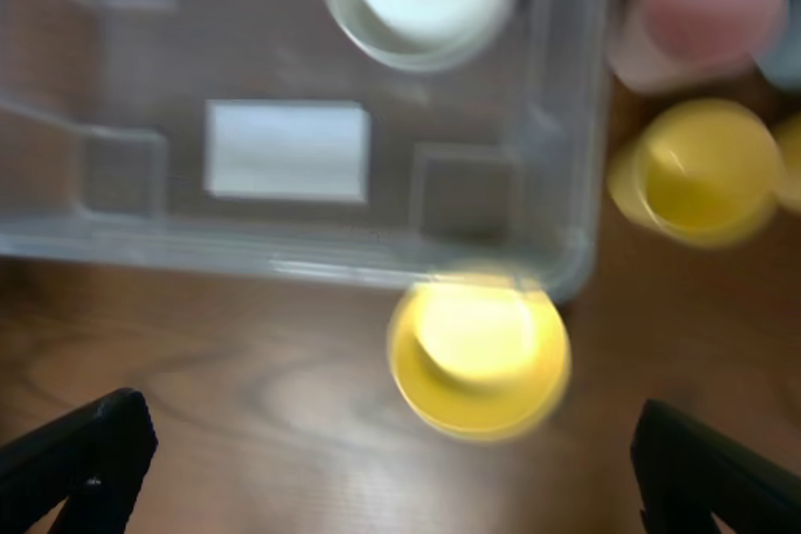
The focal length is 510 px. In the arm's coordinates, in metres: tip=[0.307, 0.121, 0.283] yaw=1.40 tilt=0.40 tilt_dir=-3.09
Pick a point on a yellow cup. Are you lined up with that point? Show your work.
Yellow cup: at (694, 176)
Going straight down, the gripper lands at: (422, 284)
Offset right in the picture: about 0.180 m
Offset up in the picture: about 0.078 m
Picture right, in the arm's axes = (cos(yaw), sin(yaw)) = (cos(1.40), sin(1.40)) = (0.170, 0.985)
Picture up, in the arm's axes = (-sin(yaw), cos(yaw)) = (-0.985, 0.170)
Move = offset right * picture right + offset up * picture up = 0.180 * (0.170, 0.985) + 0.078 * (-0.985, 0.170) = (-0.046, 0.191) m
Target = tip + move = (0.307, 0.121) + (-0.046, 0.191) = (0.261, 0.312) m
Distance to move = sqrt((-0.046)^2 + 0.191^2) = 0.196 m
Lined up (within 0.02 m)? 0.196 >= 0.02, so no
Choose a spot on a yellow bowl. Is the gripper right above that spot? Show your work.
Yellow bowl: at (477, 407)
Going straight down, the gripper lands at: (422, 284)
Offset right in the picture: about 0.042 m
Offset up in the picture: about -0.089 m
Picture right, in the arm's axes = (cos(yaw), sin(yaw)) = (cos(1.40), sin(1.40)) = (0.170, 0.985)
Picture up, in the arm's axes = (-sin(yaw), cos(yaw)) = (-0.985, 0.170)
Move = offset right * picture right + offset up * picture up = 0.042 * (0.170, 0.985) + (-0.089) * (-0.985, 0.170) = (0.095, 0.026) m
Target = tip + move = (0.307, 0.121) + (0.095, 0.026) = (0.402, 0.147) m
Distance to move = sqrt(0.095^2 + 0.026^2) = 0.098 m
Lined up (within 0.02 m)? 0.098 >= 0.02, so no
